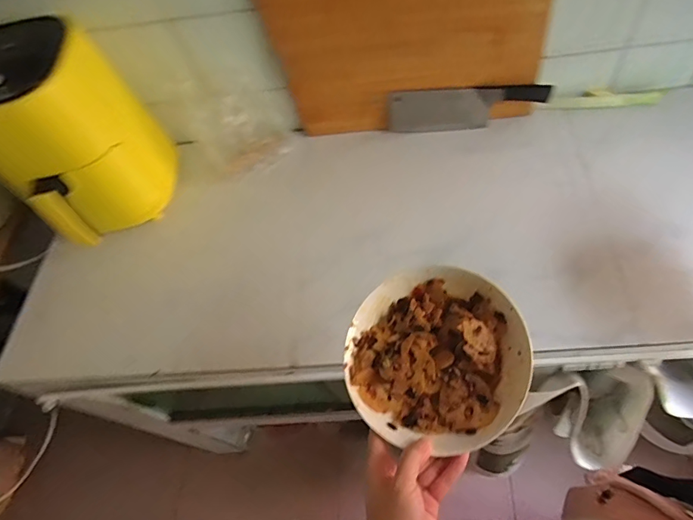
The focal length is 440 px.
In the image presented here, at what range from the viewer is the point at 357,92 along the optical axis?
2.664 feet

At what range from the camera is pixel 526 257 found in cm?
66.0

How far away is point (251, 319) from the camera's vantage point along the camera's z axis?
0.725 meters

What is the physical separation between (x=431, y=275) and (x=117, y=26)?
623 mm

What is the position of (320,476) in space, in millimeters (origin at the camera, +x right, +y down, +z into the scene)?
(-72, 634, 1294)

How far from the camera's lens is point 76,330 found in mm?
790

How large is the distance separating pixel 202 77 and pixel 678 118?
33.42 inches

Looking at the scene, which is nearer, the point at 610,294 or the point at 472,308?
the point at 472,308

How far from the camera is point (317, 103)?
0.841 meters

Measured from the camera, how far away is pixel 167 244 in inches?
32.71

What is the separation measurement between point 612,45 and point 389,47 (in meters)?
0.389

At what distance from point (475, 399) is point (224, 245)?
0.525 m

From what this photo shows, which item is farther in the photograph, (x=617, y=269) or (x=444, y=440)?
(x=617, y=269)

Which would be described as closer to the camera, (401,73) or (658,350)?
(658,350)

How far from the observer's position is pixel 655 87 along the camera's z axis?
2.546 feet

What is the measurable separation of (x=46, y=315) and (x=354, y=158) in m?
0.599

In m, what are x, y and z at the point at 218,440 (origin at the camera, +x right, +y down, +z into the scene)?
(-0.351, 0.505, 1.261)

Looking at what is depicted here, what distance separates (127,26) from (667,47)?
0.885 m

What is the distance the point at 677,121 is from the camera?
0.742m

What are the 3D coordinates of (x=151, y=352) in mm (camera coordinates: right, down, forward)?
(-314, 150, 746)

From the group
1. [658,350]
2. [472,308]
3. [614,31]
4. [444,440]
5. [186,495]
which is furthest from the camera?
[186,495]

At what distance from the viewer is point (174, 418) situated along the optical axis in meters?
1.025

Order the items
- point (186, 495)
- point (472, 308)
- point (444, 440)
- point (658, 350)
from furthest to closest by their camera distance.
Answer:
1. point (186, 495)
2. point (658, 350)
3. point (472, 308)
4. point (444, 440)
